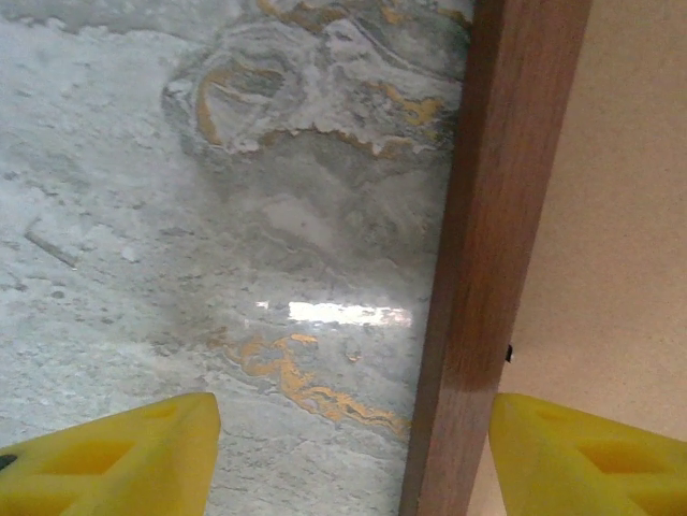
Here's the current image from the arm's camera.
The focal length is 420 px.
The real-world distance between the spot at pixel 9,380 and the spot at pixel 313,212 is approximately 91 mm.
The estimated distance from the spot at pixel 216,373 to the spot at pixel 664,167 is 120 mm.
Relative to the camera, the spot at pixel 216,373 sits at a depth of 111 mm.
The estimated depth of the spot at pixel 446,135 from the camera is 91 mm.
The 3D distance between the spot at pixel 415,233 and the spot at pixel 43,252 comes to 86 mm.
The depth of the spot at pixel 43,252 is 95 mm.
